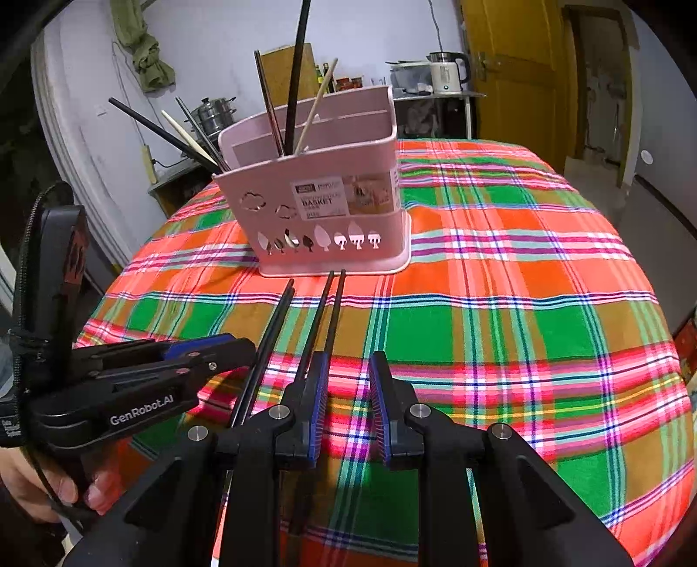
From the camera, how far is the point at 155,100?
3.528ft

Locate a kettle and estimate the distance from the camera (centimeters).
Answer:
(446,72), 90.0 centimeters

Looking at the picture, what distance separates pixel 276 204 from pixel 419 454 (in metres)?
0.189

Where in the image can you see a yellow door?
(514, 73)

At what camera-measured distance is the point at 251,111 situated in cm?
132.6

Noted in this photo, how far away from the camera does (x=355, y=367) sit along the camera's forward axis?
16.7cm

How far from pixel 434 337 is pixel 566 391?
9.9 centimetres

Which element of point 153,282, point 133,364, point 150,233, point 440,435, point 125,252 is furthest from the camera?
point 150,233

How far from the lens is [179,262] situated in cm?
31.2

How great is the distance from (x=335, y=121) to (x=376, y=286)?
13.6 cm

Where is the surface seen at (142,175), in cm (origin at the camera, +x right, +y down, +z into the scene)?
(-109.8, -63.0, 102.7)

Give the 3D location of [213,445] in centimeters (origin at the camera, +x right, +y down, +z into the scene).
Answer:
(-4.0, 4.6, 6.4)

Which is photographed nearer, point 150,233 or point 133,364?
point 133,364

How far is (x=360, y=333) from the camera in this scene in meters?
0.185

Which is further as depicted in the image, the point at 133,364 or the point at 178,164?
the point at 178,164

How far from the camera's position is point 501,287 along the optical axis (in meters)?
0.180

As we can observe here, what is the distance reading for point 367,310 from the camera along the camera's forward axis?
19.8cm

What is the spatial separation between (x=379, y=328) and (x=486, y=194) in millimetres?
216

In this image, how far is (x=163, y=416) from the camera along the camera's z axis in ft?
0.281
